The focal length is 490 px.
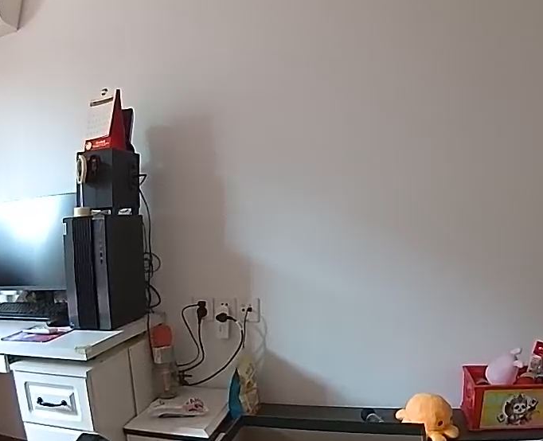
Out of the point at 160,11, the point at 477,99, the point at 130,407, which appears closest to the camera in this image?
the point at 130,407

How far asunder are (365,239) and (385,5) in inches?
35.14

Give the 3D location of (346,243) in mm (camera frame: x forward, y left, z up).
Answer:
(1685, -259, -77)

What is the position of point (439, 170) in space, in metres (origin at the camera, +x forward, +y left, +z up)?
(1.632, -0.574, 0.184)

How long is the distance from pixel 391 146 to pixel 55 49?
151.5 cm

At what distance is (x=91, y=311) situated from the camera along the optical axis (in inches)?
59.20

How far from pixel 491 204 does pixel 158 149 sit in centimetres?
123.6

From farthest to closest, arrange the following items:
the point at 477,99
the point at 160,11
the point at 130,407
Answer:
the point at 160,11, the point at 477,99, the point at 130,407

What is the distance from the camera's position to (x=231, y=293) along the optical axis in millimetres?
1760

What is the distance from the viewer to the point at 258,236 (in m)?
1.747

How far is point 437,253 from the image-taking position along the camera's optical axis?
63.77 inches

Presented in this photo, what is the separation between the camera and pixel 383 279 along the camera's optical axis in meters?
1.655

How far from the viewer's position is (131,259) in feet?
5.419

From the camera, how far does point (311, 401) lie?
1687 mm

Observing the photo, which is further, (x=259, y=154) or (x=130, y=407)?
(x=259, y=154)

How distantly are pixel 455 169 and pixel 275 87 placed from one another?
70.3 centimetres

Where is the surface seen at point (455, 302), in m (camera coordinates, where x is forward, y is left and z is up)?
(1.598, -0.637, -0.272)

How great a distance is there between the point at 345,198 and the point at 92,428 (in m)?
1.113

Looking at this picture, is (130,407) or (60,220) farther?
(60,220)

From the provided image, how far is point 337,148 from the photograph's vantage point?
170.5 centimetres

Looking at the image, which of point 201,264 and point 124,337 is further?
point 201,264

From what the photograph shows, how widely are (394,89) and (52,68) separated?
1454mm

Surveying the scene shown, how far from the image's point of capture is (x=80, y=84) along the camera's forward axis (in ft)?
6.341
